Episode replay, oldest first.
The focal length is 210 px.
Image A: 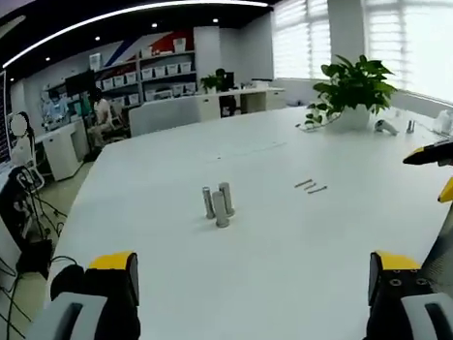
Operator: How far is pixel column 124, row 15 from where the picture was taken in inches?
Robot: around 132.7 inches
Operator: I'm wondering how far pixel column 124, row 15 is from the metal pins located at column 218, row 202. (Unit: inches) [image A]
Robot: around 211.0 inches
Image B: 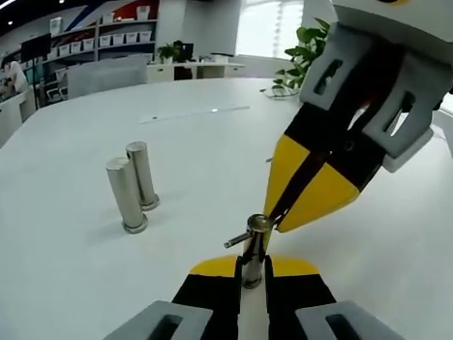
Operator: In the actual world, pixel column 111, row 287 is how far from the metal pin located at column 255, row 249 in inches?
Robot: around 4.4 inches
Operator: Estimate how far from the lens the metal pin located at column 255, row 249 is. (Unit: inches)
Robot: around 4.2 inches
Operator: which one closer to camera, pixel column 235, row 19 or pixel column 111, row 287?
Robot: pixel column 111, row 287
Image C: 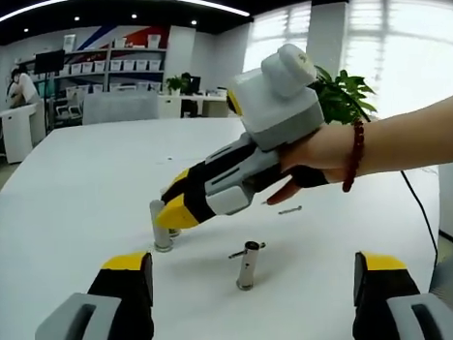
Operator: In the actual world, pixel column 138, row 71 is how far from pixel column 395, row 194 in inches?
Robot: around 207.2 inches
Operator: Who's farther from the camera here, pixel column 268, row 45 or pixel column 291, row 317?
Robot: pixel column 268, row 45
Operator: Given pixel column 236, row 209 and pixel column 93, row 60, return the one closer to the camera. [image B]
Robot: pixel column 236, row 209
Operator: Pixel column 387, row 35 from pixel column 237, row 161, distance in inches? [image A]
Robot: around 101.2 inches
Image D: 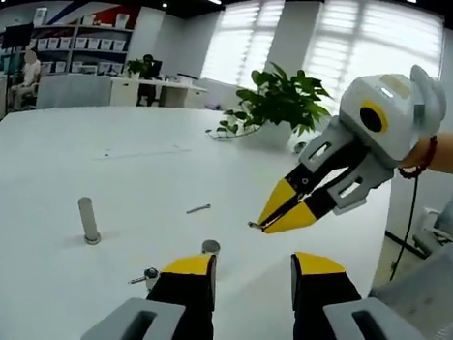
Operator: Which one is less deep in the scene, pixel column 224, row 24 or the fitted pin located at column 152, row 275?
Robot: the fitted pin located at column 152, row 275
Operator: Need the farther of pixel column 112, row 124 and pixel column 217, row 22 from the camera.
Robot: pixel column 217, row 22
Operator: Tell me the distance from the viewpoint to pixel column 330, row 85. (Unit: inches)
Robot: around 82.7 inches
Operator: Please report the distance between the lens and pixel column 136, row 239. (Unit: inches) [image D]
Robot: around 10.3 inches
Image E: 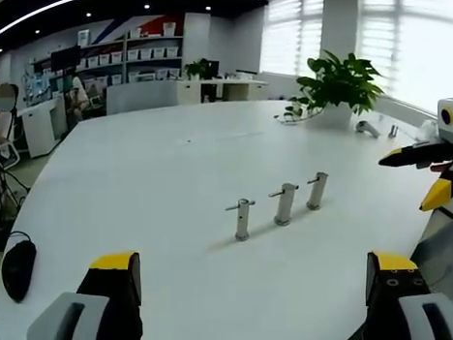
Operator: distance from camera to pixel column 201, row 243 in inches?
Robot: around 10.5 inches
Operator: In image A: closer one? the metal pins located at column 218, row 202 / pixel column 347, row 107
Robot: the metal pins located at column 218, row 202
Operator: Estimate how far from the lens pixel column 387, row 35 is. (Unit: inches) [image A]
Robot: around 57.4 inches
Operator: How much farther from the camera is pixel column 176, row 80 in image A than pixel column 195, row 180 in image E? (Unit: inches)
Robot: 171.0 inches
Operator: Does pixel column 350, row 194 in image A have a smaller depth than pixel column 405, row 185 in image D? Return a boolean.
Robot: true
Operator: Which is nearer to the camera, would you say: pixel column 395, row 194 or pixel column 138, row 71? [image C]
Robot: pixel column 395, row 194
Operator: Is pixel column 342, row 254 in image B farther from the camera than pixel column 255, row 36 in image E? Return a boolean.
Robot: false
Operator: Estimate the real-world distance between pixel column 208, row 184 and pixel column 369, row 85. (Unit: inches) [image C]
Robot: around 102.5 inches
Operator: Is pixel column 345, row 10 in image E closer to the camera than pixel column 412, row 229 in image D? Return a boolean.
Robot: false
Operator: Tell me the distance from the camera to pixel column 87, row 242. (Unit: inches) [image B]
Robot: around 5.8 inches
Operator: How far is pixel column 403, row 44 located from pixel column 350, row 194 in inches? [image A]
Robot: around 95.6 inches
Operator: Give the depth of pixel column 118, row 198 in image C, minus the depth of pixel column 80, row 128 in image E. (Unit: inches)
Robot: -17.6 inches
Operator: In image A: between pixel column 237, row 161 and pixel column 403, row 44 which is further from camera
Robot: pixel column 403, row 44
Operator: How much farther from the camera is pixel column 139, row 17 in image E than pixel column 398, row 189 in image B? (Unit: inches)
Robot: 143.1 inches
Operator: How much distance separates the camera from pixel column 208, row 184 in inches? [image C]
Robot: around 7.2 inches
